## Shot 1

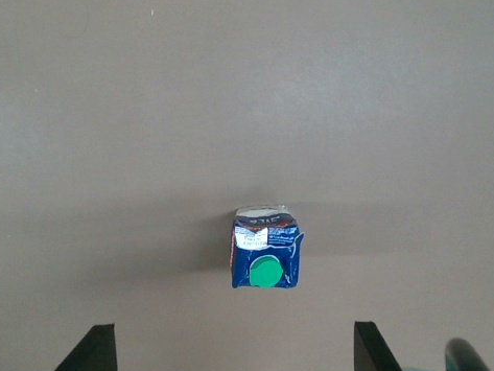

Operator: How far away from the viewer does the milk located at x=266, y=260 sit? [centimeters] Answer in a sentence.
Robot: I'd say 40.5 centimetres.
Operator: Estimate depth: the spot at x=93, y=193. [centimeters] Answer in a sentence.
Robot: The depth is 61.4 centimetres.
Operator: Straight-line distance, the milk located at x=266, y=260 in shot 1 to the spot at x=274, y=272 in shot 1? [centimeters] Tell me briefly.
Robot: Around 1.5 centimetres, point to point.
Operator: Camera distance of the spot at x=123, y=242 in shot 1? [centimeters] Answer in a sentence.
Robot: The spot at x=123, y=242 in shot 1 sits about 62.2 centimetres away.
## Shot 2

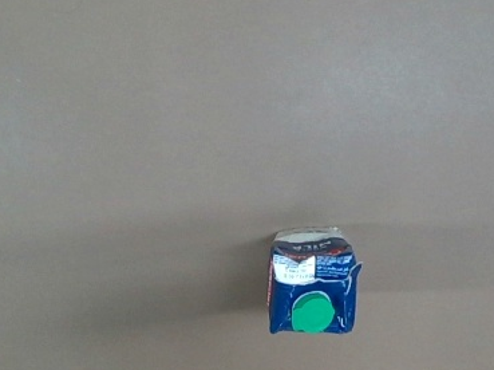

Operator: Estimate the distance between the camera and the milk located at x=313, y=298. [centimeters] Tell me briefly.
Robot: About 39.9 centimetres from the camera.
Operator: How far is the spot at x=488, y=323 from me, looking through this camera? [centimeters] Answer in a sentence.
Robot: It's 58.5 centimetres away.
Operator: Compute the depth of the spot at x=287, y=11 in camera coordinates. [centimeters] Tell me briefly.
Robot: Looks like 58.3 centimetres.
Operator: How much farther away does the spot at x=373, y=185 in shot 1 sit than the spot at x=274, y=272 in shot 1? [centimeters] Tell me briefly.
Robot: About 18.9 centimetres further away.
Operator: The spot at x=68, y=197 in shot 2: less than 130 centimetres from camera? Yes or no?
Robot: yes
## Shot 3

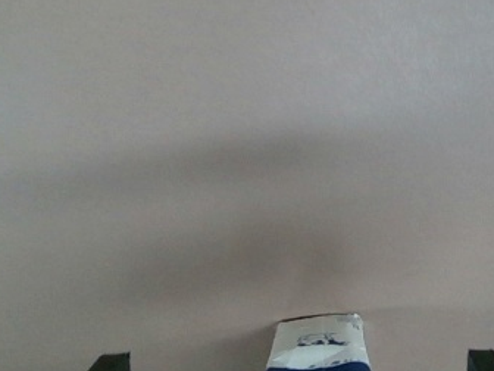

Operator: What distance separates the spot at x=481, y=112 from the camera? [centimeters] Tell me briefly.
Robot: Estimated at 45.2 centimetres.
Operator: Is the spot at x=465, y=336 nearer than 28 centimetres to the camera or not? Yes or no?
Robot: no
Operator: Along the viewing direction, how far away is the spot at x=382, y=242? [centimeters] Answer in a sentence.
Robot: The depth is 48.1 centimetres.
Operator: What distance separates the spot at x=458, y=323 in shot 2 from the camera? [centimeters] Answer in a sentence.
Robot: The spot at x=458, y=323 in shot 2 sits about 58.9 centimetres away.
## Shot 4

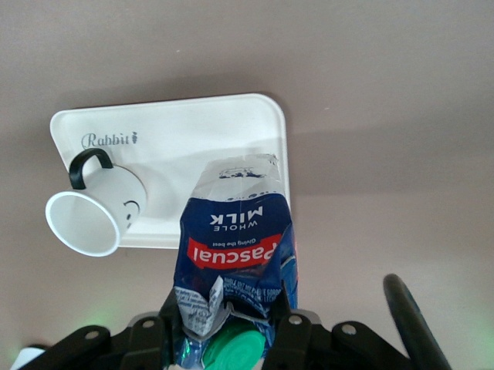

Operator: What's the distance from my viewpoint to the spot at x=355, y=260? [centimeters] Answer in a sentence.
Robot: It's about 42.5 centimetres away.
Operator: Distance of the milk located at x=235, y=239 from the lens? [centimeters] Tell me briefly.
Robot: 17.2 centimetres from the camera.
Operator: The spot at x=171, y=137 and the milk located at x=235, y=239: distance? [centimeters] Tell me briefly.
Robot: Roughly 23.7 centimetres in a straight line.
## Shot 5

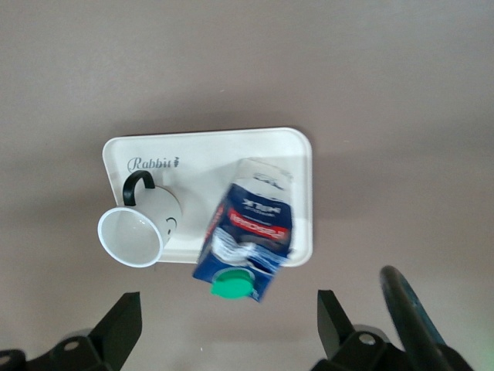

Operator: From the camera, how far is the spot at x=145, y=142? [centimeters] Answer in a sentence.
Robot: The spot at x=145, y=142 sits about 43.4 centimetres away.
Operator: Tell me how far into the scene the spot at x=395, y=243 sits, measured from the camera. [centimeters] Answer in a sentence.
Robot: It's 43.8 centimetres away.
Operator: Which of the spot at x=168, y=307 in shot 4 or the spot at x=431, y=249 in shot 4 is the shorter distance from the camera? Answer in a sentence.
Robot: The spot at x=168, y=307 in shot 4 is closest.
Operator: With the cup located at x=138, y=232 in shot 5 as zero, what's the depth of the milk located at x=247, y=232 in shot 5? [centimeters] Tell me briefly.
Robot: Close to -19.7 centimetres.
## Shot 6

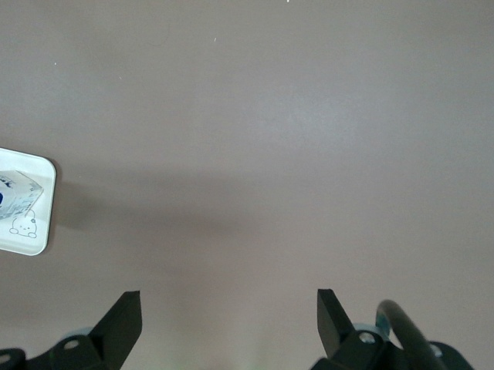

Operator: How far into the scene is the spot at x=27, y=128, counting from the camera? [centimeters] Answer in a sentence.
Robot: The camera is 62.0 centimetres from the spot at x=27, y=128.
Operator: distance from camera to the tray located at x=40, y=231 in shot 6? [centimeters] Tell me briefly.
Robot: 64.5 centimetres.
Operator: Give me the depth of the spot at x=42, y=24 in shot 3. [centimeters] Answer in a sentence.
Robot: The depth is 49.6 centimetres.
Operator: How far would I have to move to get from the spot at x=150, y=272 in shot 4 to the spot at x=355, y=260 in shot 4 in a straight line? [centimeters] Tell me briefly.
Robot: About 33.1 centimetres, straight-line.
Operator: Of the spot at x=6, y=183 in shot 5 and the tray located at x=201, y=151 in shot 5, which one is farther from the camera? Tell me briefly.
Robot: Looks like the spot at x=6, y=183 in shot 5.
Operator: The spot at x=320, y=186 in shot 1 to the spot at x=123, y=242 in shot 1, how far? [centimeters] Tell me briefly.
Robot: Around 30.9 centimetres.
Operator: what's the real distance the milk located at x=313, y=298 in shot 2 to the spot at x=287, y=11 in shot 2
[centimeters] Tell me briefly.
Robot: Approximately 33.7 centimetres.
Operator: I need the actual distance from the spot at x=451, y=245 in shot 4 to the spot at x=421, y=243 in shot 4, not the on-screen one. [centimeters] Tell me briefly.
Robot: Somewhere around 3.7 centimetres.
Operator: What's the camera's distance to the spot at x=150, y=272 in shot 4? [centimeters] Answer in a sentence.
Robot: It's about 50.3 centimetres away.
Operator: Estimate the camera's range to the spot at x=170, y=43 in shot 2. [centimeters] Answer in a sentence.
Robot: The spot at x=170, y=43 in shot 2 sits about 60.2 centimetres away.
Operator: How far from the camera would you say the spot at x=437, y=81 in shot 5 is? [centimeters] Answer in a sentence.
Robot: That's 34.2 centimetres.
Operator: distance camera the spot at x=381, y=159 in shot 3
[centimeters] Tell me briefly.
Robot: Looks like 47.1 centimetres.
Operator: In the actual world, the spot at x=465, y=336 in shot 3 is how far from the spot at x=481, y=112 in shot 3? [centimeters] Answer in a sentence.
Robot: That's roughly 19.6 centimetres.
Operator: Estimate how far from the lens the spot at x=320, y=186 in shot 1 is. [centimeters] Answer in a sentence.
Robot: It's roughly 60.0 centimetres from the lens.
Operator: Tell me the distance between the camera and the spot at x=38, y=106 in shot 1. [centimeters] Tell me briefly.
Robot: 60.2 centimetres.
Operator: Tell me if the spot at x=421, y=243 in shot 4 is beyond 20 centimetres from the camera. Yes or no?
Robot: yes
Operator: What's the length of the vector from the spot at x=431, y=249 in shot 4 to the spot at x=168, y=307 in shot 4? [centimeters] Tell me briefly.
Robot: About 38.4 centimetres.
